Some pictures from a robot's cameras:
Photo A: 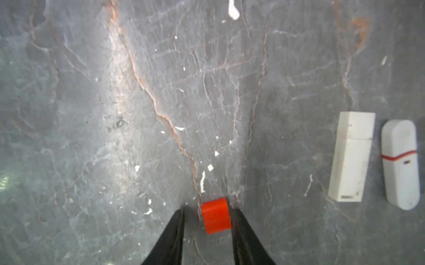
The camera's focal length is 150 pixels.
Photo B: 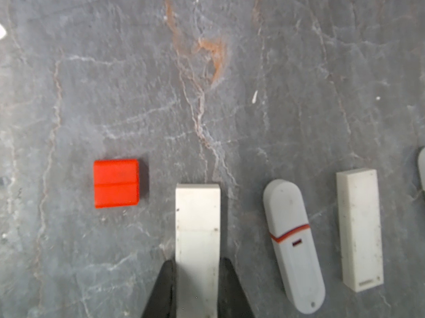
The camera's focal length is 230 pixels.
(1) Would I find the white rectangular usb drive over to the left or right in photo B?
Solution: right
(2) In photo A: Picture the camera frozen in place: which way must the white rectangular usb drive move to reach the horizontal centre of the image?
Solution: left
